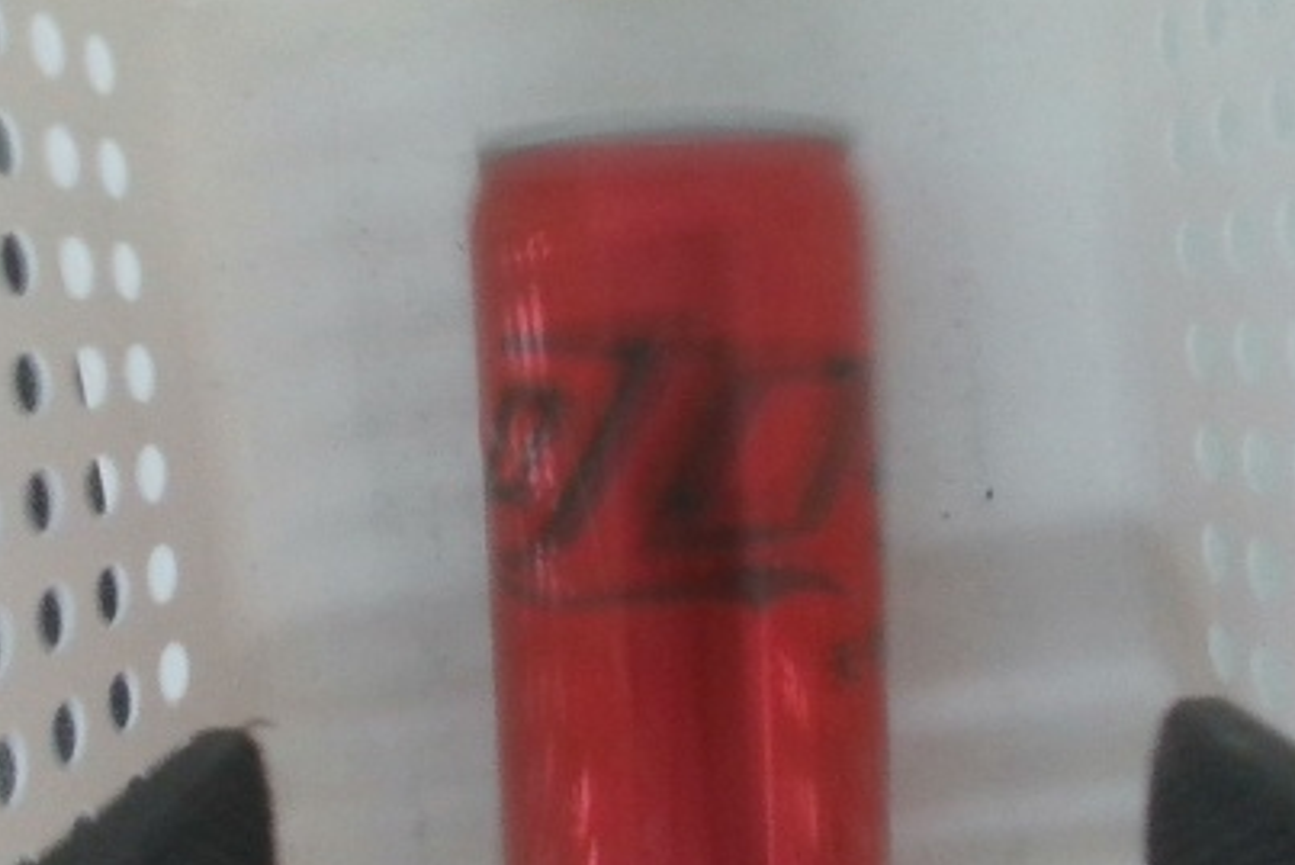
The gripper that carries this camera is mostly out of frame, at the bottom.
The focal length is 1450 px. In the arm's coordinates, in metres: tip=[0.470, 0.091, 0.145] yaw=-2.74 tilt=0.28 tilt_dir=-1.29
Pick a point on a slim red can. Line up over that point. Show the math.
Slim red can: at (673, 583)
Going straight down, the gripper lands at: (675, 658)
Offset right in the image ≈ 0.000 m
Offset up in the image ≈ 0.010 m
Image right, in the arm's axes = (cos(yaw), sin(yaw)) = (cos(-2.74), sin(-2.74)) = (-0.920, -0.391)
Image up, in the arm's axes = (-sin(yaw), cos(yaw)) = (0.391, -0.920)
Move = offset right × image right + offset up × image up = 0.000 × (-0.920, -0.391) + 0.010 × (0.391, -0.920) = (0.004, -0.009) m
Target = tip + move = (0.470, 0.091) + (0.004, -0.009) = (0.474, 0.082) m
Distance to move = √(0.004² + (-0.009)²) = 0.010 m
Lined up to begin with (within 0.02 m)? 0.010 < 0.02, so yes
